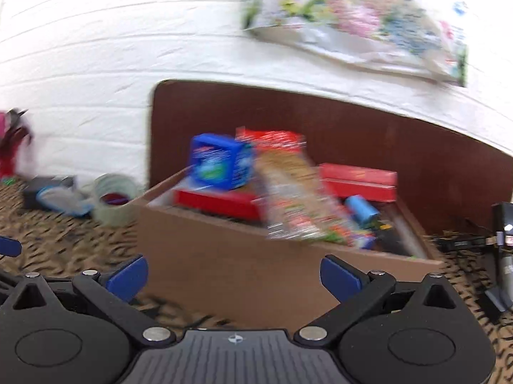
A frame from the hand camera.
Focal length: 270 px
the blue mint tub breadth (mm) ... 72
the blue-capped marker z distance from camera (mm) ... 280
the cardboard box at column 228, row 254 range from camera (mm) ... 228
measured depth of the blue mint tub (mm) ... 281
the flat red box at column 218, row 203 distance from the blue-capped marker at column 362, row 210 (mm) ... 163
